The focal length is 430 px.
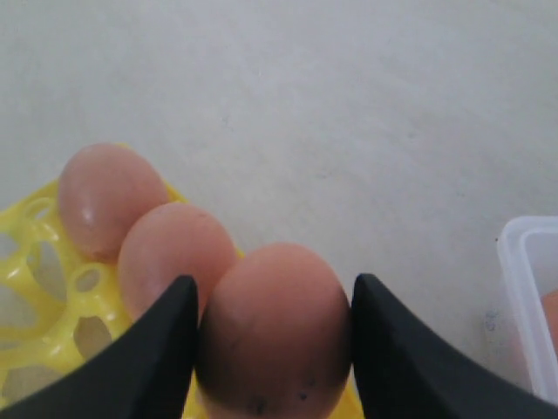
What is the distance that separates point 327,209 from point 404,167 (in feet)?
0.173

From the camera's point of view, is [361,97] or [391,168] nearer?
[391,168]

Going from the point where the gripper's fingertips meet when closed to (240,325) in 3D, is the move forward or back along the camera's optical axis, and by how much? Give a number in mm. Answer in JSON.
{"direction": "back", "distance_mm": 24}

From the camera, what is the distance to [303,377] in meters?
0.095

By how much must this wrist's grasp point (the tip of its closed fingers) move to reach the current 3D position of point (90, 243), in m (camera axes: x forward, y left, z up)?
(0.044, 0.071, 0.012)

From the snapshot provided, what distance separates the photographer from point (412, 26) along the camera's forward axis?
1.086ft

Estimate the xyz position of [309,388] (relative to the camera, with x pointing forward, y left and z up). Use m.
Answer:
(0.095, -0.007, -0.043)

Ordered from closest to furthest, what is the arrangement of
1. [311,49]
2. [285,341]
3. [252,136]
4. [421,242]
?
[285,341], [421,242], [252,136], [311,49]

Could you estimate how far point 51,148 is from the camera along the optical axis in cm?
28.6

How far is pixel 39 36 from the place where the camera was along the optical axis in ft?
1.253

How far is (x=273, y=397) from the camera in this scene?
0.305 ft

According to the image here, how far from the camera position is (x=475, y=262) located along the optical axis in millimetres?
205

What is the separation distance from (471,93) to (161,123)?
0.204m

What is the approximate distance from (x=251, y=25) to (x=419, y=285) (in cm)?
25.4

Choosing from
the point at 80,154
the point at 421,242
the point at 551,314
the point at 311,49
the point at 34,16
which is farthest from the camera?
the point at 34,16

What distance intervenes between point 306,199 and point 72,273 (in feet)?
0.403

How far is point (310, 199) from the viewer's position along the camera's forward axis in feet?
0.783

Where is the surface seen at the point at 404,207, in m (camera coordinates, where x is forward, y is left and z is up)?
(0.229, -0.067, -0.008)

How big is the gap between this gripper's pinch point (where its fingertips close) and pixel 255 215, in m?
0.118

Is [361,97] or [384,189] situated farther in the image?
[361,97]

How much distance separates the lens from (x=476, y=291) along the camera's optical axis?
196 millimetres

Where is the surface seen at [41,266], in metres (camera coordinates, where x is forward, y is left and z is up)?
(0.190, 0.103, -0.033)

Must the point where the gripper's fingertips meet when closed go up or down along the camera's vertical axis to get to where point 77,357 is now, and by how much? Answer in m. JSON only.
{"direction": "down", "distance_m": 0.028}

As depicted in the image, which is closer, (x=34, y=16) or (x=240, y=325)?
(x=240, y=325)

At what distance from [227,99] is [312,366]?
23.4 cm

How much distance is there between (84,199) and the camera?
0.163 metres

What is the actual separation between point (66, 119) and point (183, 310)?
25.4cm
